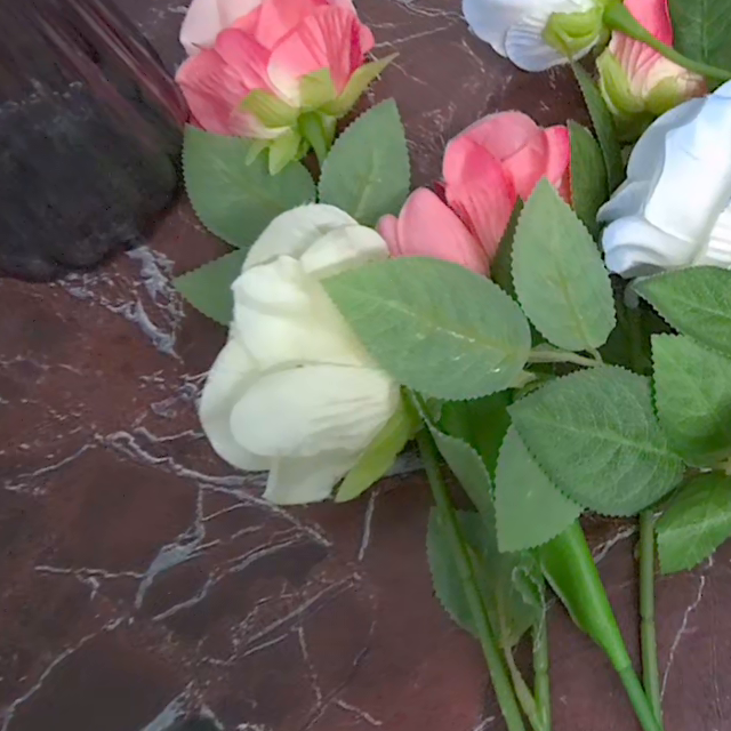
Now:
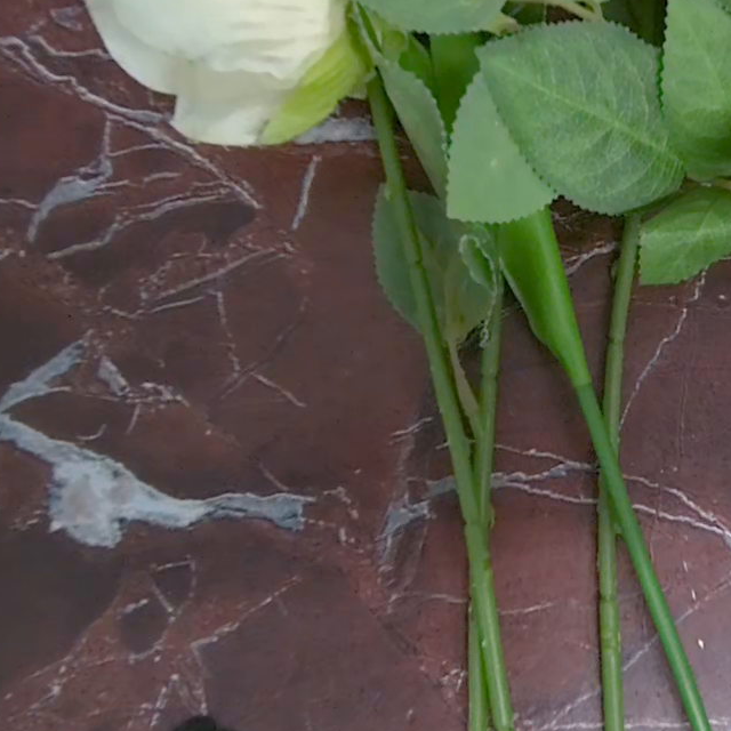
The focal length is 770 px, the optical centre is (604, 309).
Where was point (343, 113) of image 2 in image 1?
[398, 458]
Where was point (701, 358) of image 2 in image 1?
[724, 620]
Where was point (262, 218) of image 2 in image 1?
[332, 554]
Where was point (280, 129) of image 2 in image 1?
[352, 486]
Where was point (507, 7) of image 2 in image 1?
[527, 367]
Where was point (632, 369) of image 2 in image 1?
[664, 642]
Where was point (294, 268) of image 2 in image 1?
[362, 595]
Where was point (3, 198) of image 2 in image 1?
[115, 572]
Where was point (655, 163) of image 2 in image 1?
[659, 465]
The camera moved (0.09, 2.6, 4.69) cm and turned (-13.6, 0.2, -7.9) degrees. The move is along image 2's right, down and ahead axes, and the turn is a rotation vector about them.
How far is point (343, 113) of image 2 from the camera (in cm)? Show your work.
Same point in image 1: (398, 458)
Lens distortion: small, but non-square pixels can throw off triangulation
Depth ≈ 23.2 cm
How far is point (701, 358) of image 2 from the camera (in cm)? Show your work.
Same point in image 1: (724, 620)
Lens distortion: small, but non-square pixels can throw off triangulation
Depth ≈ 23.3 cm
